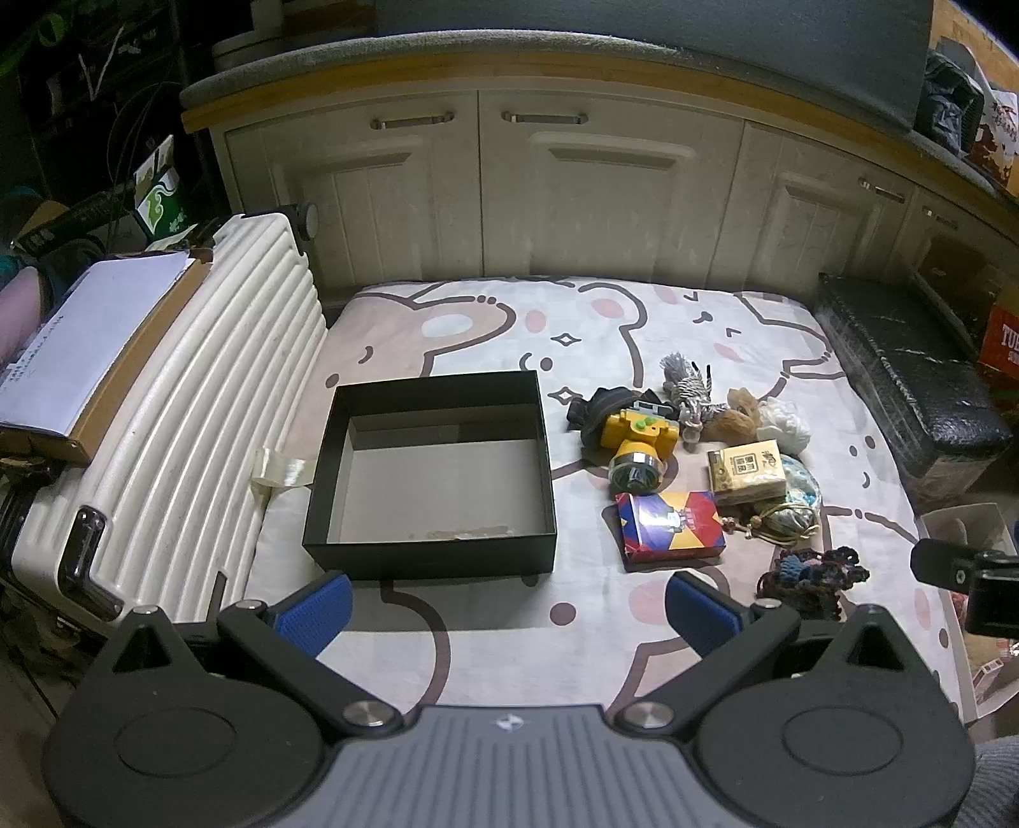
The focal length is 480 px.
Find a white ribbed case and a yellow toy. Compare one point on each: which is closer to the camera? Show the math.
White ribbed case: at (167, 478), depth ≈ 29.2 cm
Yellow toy: at (642, 438), depth ≈ 42.0 cm
Depths: 29.2 < 42.0
Closer to the camera: white ribbed case
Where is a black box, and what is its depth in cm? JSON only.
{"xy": [433, 478], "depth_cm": 43.9}
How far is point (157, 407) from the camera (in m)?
0.282
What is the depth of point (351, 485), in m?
0.437
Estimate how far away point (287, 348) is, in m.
0.476
